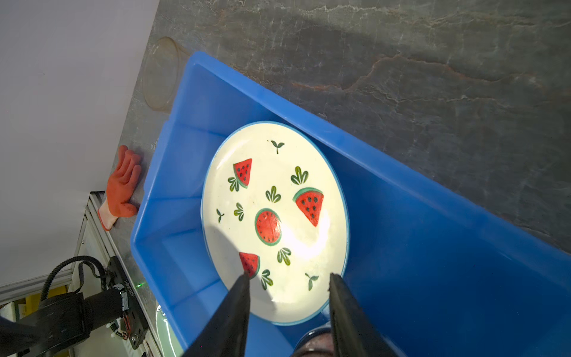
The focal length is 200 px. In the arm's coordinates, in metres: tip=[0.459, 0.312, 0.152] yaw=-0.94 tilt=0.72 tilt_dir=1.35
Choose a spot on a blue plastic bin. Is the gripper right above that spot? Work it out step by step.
Blue plastic bin: pixel (459, 285)
Going straight down, the gripper lands at: (338, 239)
Offset right in the image: about 0.088 m
Offset up in the image: about -0.034 m
Image right, in the arm's axes = (cos(yaw), sin(yaw)) = (cos(-0.94), sin(-0.94)) = (0.590, -0.808)
Image up, in the arm's axes = (-sin(yaw), cos(yaw)) = (0.808, 0.590)
Move = offset right * image right + offset up * image up = 0.088 * (0.590, -0.808) + (-0.034) * (0.808, 0.590) = (0.024, -0.091) m
Target = tip + move = (0.459, 0.312) + (0.024, -0.091) = (0.483, 0.221) m
Distance to move = sqrt(0.024^2 + (-0.091)^2) = 0.094 m
Lined up (within 0.02 m)? 0.094 >= 0.02, so no
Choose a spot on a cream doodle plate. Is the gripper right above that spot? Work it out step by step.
Cream doodle plate: pixel (276, 220)
Going straight down, the gripper lands at: (338, 239)
Offset right in the image: about -0.074 m
Offset up in the image: about 0.007 m
Image right, in the arm's axes = (cos(yaw), sin(yaw)) = (cos(-0.94), sin(-0.94)) = (0.590, -0.808)
Image up, in the arm's axes = (-sin(yaw), cos(yaw)) = (0.808, 0.590)
Move = offset right * image right + offset up * image up = -0.074 * (0.590, -0.808) + 0.007 * (0.808, 0.590) = (-0.038, 0.064) m
Target = tip + move = (0.459, 0.312) + (-0.038, 0.064) = (0.421, 0.376) m
Distance to move = sqrt((-0.038)^2 + 0.064^2) = 0.074 m
Lined up (within 0.02 m)? 0.074 >= 0.02, so no
